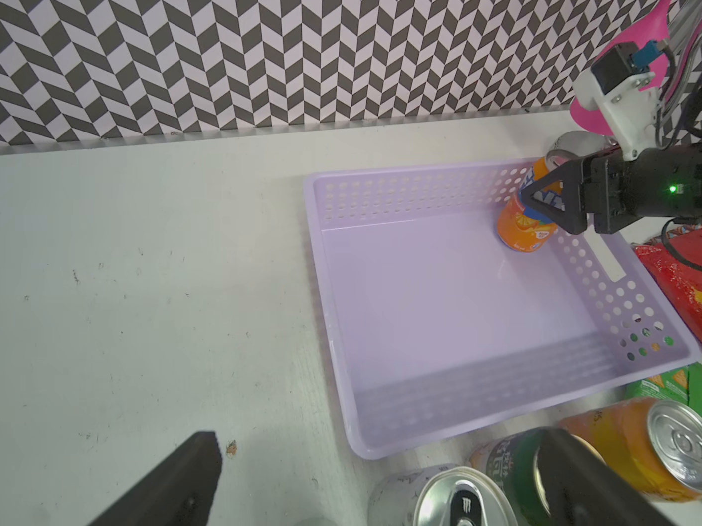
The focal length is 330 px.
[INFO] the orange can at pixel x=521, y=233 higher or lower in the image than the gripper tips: higher
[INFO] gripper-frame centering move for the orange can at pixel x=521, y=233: 20.2 centimetres to the right / 9.0 centimetres down
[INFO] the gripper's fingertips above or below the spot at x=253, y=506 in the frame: above
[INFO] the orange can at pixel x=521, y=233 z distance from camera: 42.8 centimetres
